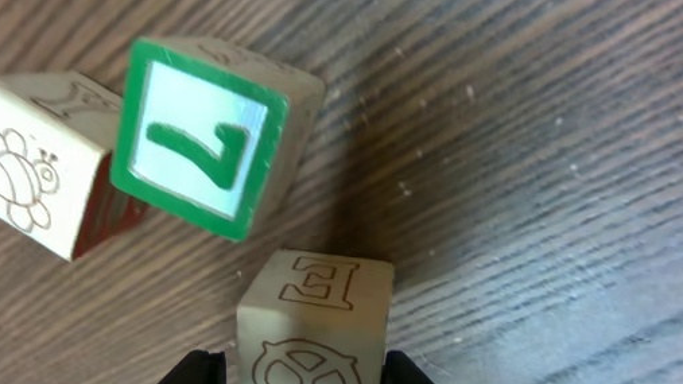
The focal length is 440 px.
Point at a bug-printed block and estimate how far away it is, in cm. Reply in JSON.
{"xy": [23, 173], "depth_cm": 9.1}
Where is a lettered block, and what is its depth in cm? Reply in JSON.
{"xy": [315, 340], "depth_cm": 8.9}
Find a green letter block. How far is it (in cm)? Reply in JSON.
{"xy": [244, 179], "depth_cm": 7.8}
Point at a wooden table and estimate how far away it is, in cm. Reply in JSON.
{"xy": [554, 179], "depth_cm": 9.2}
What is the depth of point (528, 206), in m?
0.10
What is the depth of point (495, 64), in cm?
8.7
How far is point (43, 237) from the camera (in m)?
0.10
